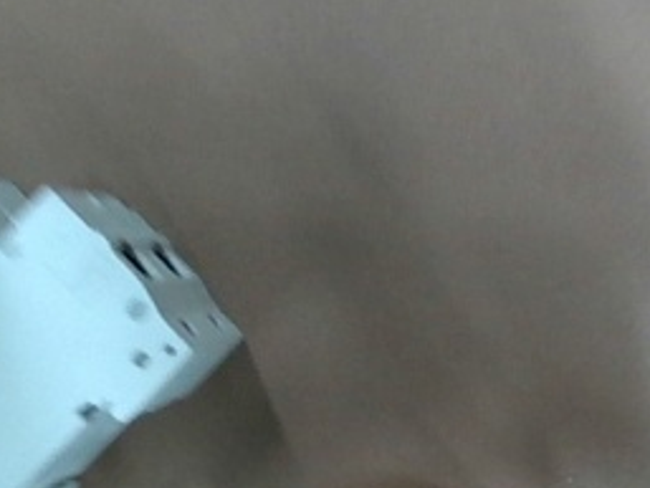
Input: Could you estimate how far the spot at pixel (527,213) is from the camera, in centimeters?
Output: Looks like 20.9 cm.
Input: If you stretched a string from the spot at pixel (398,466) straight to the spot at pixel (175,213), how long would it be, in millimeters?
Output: roughly 75 mm
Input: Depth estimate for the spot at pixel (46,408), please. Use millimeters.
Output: The spot at pixel (46,408) sits about 193 mm away.
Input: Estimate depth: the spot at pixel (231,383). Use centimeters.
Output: Roughly 22.1 cm from the viewpoint.
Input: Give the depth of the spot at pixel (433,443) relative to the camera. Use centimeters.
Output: Roughly 21.2 cm.
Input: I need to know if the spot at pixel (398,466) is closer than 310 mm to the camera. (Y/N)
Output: Y
